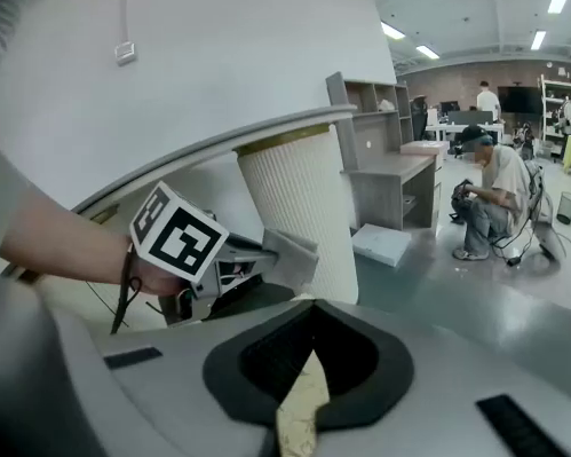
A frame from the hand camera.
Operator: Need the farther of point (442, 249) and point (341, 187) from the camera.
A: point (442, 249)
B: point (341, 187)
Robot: A
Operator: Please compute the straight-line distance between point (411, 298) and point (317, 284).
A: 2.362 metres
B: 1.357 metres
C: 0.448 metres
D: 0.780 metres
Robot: C
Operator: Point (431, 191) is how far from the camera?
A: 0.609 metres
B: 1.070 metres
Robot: B
